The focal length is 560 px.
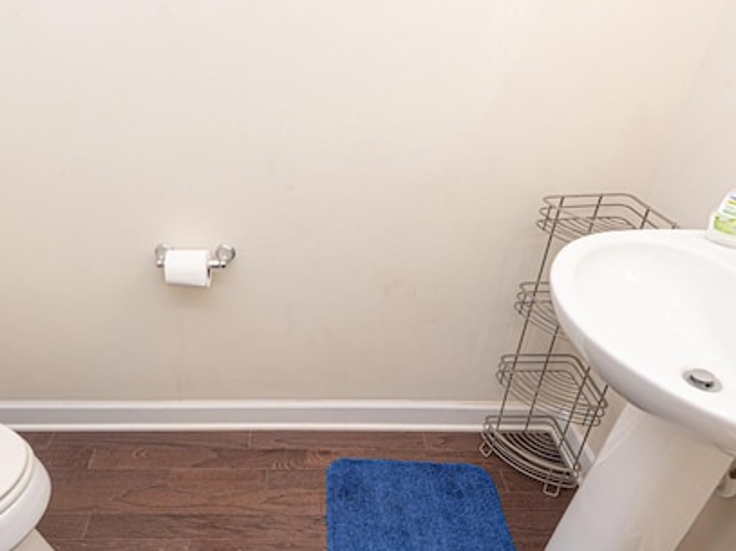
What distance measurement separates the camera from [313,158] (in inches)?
54.0

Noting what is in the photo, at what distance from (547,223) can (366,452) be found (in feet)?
2.74

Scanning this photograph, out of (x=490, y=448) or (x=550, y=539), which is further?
(x=490, y=448)

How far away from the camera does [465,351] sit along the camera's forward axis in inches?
67.6

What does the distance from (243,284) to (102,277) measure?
1.26 ft

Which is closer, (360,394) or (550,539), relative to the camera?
(550,539)

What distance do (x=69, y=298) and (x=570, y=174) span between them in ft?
4.45

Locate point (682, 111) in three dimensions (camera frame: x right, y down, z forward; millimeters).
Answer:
(710, -373, 1435)

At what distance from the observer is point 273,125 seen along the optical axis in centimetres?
132

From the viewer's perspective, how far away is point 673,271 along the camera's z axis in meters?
1.16

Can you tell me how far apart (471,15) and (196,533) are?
55.4 inches

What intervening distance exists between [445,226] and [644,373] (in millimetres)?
761

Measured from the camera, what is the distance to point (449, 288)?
1.60 metres

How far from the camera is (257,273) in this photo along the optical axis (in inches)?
59.4

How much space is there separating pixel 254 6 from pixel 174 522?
129cm

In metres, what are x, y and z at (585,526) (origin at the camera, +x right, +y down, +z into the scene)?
(0.44, 0.52, 1.21)

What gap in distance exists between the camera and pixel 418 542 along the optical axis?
57.0 inches

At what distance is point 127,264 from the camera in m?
1.44

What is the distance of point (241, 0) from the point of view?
1.19 m

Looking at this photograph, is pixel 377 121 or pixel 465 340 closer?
pixel 377 121

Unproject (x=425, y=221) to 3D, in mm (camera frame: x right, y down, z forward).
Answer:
(140, -136, 1489)
